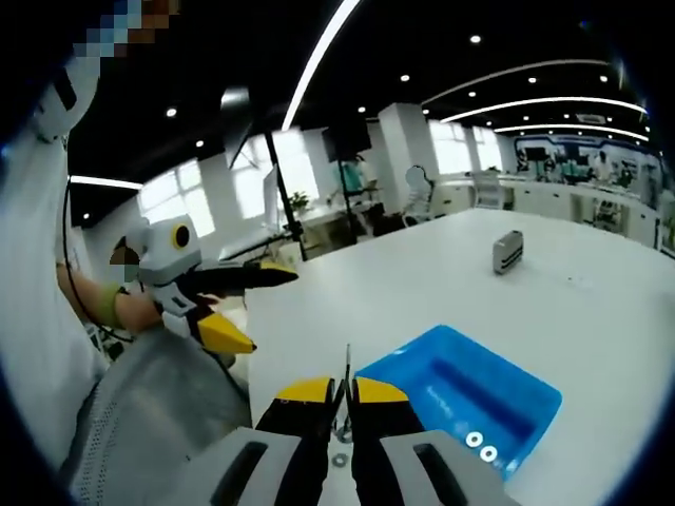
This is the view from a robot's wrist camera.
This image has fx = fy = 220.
Tell me which of the spot at x=374, y=302 and the spot at x=310, y=154 is more distant from the lens. The spot at x=310, y=154.
Is the spot at x=251, y=267 nearer the camera than the spot at x=270, y=349, or is it the reverse? The spot at x=251, y=267.
Would you say the spot at x=281, y=192 or the spot at x=444, y=295 is farther from the camera? The spot at x=281, y=192.
